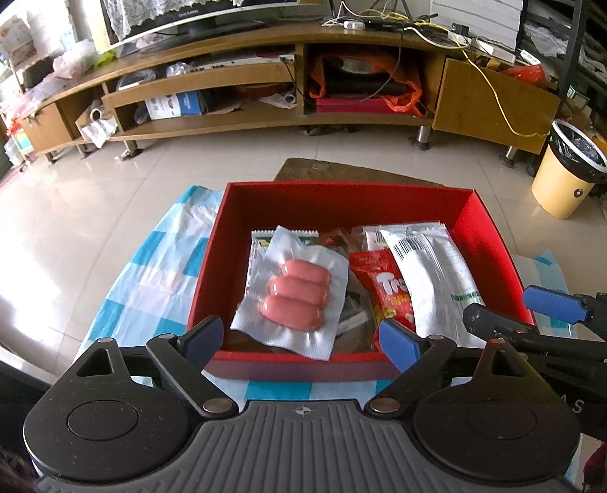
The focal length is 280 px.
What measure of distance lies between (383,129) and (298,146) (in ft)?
1.08

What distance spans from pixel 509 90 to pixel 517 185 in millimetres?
363

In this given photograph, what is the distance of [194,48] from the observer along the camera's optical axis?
0.60 meters

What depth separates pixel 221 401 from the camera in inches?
2.44

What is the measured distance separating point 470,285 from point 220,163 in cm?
84.9

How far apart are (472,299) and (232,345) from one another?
18.3cm

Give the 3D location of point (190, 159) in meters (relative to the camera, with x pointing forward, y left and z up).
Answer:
(0.896, 0.394, 0.338)

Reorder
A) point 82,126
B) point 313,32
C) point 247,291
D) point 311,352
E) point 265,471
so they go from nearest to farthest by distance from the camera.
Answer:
point 265,471 → point 311,352 → point 247,291 → point 313,32 → point 82,126

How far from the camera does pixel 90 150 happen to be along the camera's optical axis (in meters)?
1.06

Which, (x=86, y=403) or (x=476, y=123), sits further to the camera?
(x=476, y=123)

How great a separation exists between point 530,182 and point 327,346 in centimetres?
107.2

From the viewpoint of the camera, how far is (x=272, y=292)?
0.655 ft

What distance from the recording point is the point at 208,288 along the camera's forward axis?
219mm

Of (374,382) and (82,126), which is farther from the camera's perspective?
(82,126)

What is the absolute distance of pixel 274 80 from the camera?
65.2 cm

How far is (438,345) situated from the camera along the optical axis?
9.0 cm

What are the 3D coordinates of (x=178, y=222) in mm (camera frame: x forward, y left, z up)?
(348, 164, 46)

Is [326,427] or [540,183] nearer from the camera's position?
[326,427]

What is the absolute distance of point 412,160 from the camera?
2.730 feet

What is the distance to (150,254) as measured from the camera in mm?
317

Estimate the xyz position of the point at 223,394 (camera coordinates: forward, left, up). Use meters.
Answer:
(0.065, 0.021, -0.036)

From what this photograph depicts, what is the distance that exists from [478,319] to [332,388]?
0.14 meters

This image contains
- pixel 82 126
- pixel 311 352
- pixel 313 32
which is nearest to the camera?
pixel 311 352
